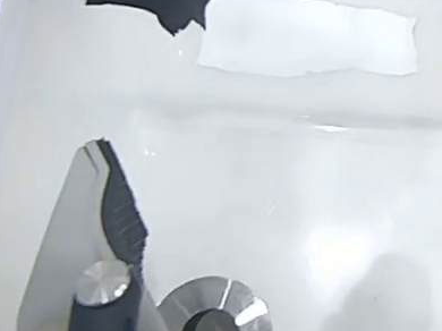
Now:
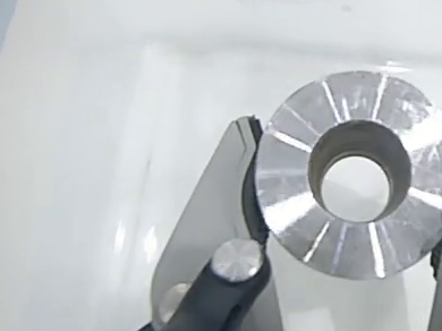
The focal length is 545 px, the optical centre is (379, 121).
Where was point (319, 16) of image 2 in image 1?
[295, 88]
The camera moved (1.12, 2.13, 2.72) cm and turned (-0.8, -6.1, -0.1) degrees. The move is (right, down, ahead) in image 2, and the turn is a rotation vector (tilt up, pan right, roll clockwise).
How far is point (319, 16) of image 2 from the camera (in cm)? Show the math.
In image 1: (295, 88)
Lens distortion: small
Without the rotation = (295, 88) rotated by (0.8, 6.1, 0.1) degrees = (354, 81)
Parallax in y = 81 - 16 = 65 px
Pixels from centre = 81 - 121 = -40 px
Depth = (focal length · move down - pixels from centre · move ahead) / parallax = (545 · 2.13 - (-40) · 2.72) / 65 = (1160.85 - (-108.8)) / 65 = 1269.65 / 65 = 19.5 cm
